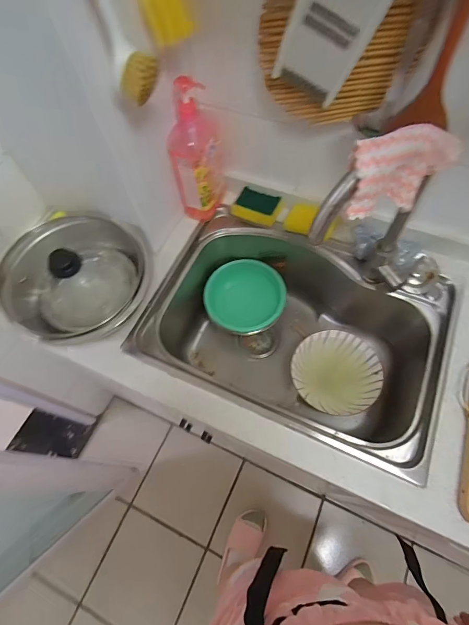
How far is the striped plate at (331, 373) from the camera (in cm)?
76.8
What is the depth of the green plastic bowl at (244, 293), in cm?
86.6
